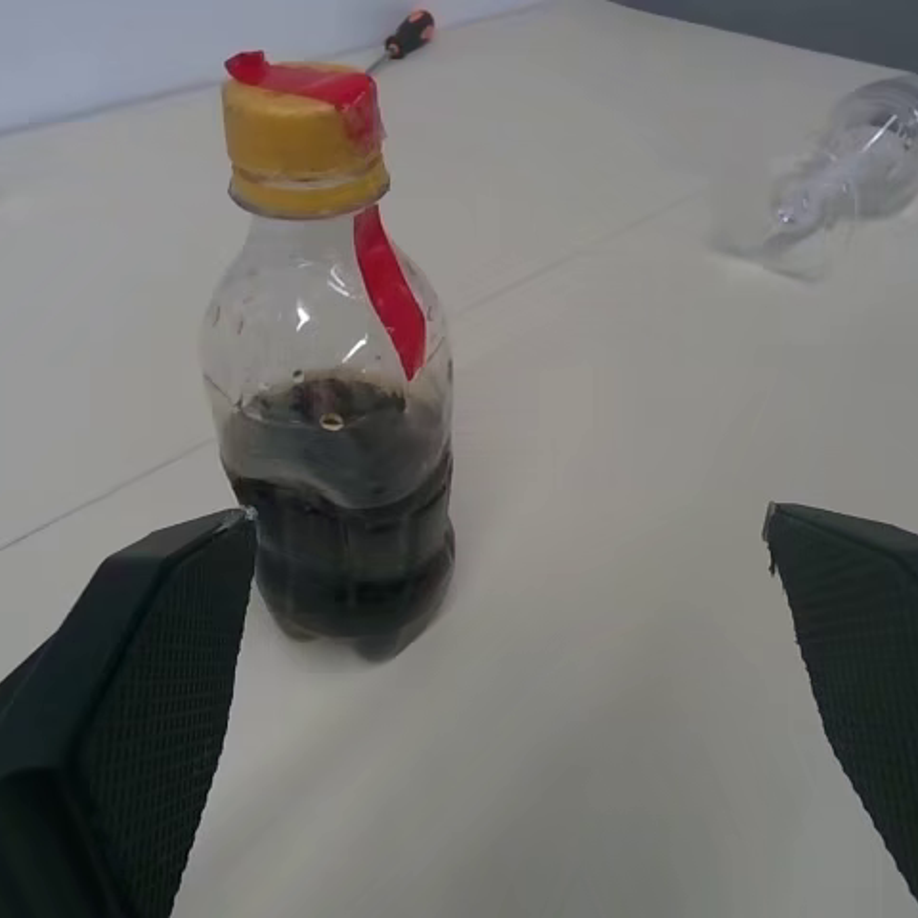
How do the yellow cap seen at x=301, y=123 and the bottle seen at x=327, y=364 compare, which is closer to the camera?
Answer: the yellow cap
